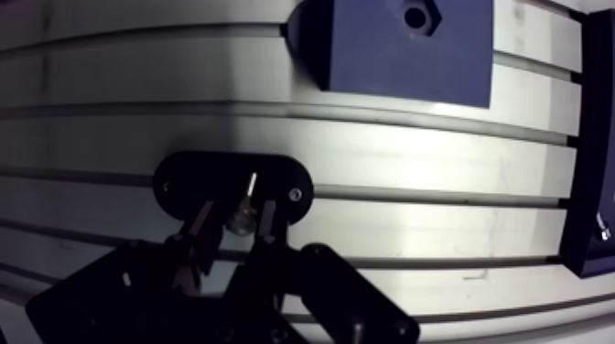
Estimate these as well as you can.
- What's the camera depth reading for the dark blue block at 404,51 in millimeters?
- 136 mm
- Compare the depth of the spot at 548,322 and the spot at 190,94; which is closer to the camera?
- The spot at 190,94
- Is the spot at 552,306 less than 500 mm out from the lens? Answer yes or no.
- Yes
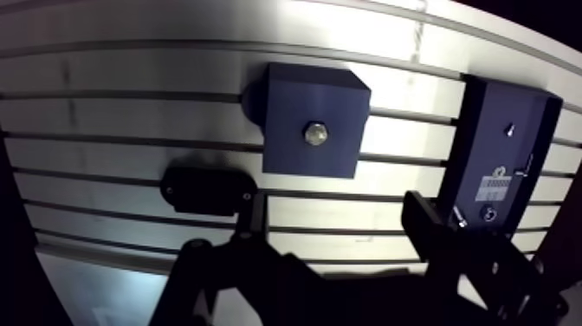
- What's the camera depth reading for the blue block at 290,104 in millimeters?
- 234 mm
- Is the spot at 35,49 less than 500 mm out from the lens? Answer yes or no.
- Yes
